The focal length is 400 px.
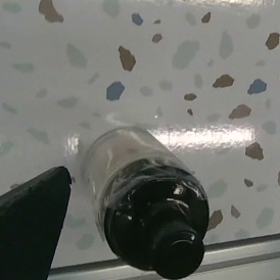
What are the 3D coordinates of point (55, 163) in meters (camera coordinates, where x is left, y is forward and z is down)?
(0.060, 0.310, 0.017)

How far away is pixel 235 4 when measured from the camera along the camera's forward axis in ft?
1.018

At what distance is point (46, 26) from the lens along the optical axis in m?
0.288

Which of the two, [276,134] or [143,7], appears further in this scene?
[276,134]

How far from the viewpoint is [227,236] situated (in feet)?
1.158

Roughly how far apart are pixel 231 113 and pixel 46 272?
9.02 inches

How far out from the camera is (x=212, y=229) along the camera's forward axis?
13.71 inches

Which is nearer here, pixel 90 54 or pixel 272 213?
pixel 90 54

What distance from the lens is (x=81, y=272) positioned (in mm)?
330

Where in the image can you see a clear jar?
(136, 184)

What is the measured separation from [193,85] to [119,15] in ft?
0.258

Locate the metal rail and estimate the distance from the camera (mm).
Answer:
[264, 271], 366 mm

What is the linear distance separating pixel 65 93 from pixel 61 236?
0.357ft

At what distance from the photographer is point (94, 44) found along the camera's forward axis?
0.296 metres

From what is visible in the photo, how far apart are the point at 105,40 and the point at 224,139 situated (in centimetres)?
12.6

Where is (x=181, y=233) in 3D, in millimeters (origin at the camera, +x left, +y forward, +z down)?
(-19, 184, 42)

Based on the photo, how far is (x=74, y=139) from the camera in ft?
1.011

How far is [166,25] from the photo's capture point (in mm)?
303

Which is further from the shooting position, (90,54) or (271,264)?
(271,264)
